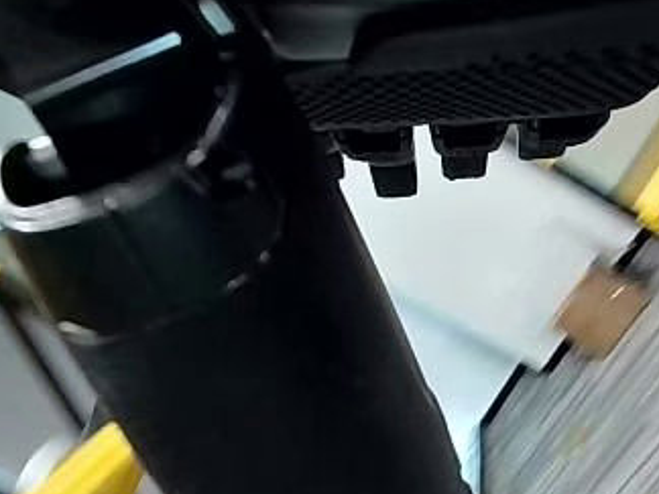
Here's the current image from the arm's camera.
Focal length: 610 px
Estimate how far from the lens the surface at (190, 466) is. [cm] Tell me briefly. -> I'd estimate 6.2 centimeters.
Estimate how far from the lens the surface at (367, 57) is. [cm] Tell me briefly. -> I'd estimate 6.2 centimeters.
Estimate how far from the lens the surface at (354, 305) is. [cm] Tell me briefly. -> I'd estimate 6.3 centimeters.
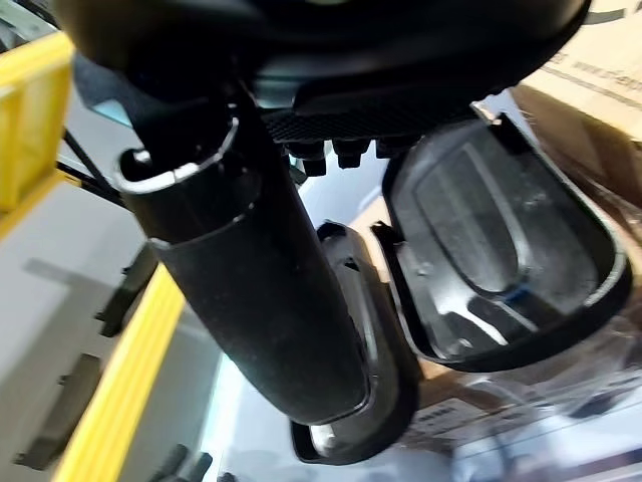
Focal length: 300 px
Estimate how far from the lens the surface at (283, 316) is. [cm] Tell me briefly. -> I'd estimate 6.8 centimeters.
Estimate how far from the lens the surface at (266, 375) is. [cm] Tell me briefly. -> I'd estimate 7.7 centimeters.
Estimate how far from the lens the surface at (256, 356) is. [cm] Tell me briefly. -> I'd estimate 7.3 centimeters.
